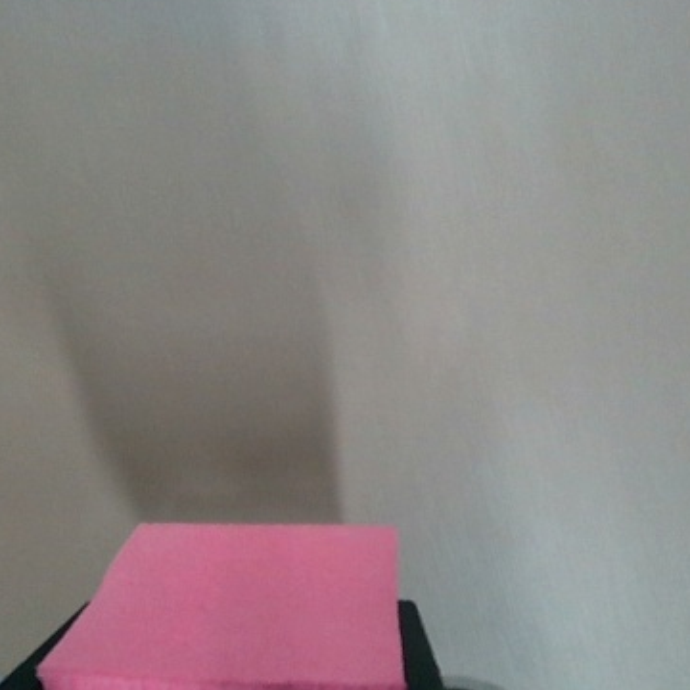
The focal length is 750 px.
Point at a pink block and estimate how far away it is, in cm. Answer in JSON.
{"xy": [225, 687], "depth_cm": 11.5}
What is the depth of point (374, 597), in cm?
14.0
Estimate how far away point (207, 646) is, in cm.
12.4
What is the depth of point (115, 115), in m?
0.21
